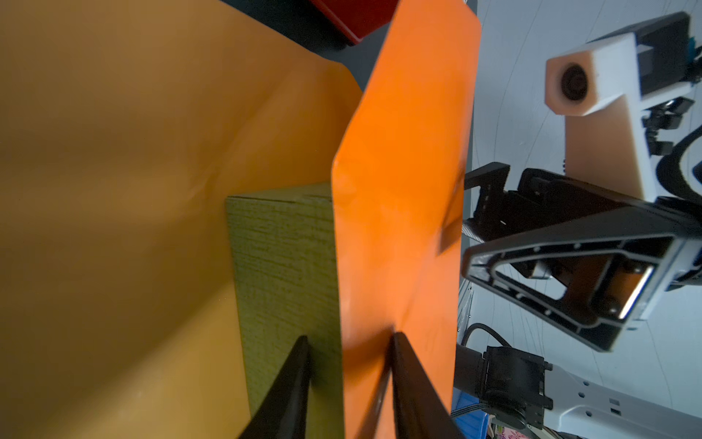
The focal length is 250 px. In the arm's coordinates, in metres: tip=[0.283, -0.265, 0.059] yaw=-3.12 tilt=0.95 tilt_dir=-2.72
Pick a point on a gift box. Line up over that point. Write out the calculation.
Gift box: at (284, 258)
Where the gripper would land: (346, 354)
Offset right in the image ≈ -0.014 m
Offset up in the image ≈ 0.036 m
Image right, in the arm's axes = (cos(yaw), sin(yaw)) = (cos(-3.12), sin(-3.12)) = (-1.000, -0.022)
Image up, in the arm's axes = (-sin(yaw), cos(yaw)) = (0.022, -1.000)
Move = offset right × image right + offset up × image up = -0.014 × (-1.000, -0.022) + 0.036 × (0.022, -1.000) = (0.015, -0.036) m
Goal = tip + move = (0.283, -0.265) + (0.015, -0.036) = (0.298, -0.301) m
Length of the move = √(0.015² + (-0.036)²) = 0.039 m
Lined up before moving (within 0.02 m)? 0.039 ≥ 0.02, so no
